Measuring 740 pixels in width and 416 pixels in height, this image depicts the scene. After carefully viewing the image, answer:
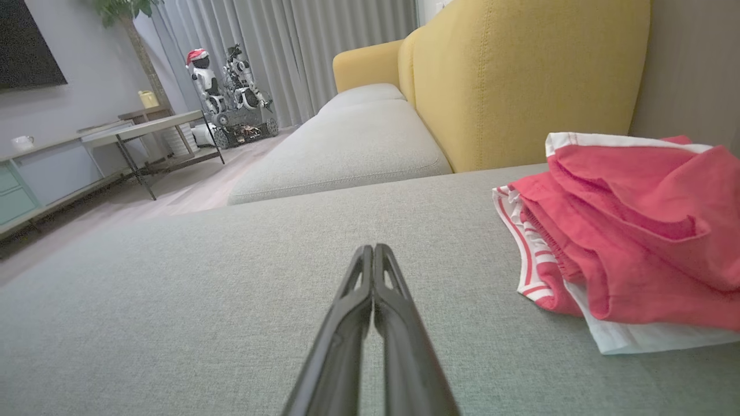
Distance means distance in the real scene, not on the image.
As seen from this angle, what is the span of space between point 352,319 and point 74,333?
0.352 m

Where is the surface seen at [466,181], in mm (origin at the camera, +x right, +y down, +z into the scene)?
(139, -73, 413)

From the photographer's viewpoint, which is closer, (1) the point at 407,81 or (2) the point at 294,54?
(1) the point at 407,81

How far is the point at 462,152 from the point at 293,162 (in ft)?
1.344

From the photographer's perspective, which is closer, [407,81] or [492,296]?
[492,296]

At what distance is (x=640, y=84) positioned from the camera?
1.583ft

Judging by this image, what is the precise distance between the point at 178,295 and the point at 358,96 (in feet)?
6.284

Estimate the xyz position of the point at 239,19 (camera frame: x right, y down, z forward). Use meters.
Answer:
(-1.474, -2.394, 3.135)

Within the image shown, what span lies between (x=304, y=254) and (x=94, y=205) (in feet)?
9.009

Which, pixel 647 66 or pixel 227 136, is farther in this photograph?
pixel 227 136

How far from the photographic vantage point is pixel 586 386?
6.20 inches

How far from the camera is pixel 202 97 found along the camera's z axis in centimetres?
328.7

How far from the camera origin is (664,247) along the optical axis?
0.130 m

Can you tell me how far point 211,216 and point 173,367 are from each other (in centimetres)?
29.7

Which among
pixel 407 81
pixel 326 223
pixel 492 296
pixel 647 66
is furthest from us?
pixel 407 81

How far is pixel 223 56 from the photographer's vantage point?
3.303m

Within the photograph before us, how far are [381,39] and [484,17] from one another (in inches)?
133.04

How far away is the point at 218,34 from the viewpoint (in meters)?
3.199

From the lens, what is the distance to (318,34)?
3249mm

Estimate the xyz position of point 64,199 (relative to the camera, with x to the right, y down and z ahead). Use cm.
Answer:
(-208.2, -21.6, 184.9)

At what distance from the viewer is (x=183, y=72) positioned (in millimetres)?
3329

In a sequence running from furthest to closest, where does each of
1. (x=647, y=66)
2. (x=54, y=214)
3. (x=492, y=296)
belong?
1. (x=54, y=214)
2. (x=647, y=66)
3. (x=492, y=296)

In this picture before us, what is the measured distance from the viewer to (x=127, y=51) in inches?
109.22
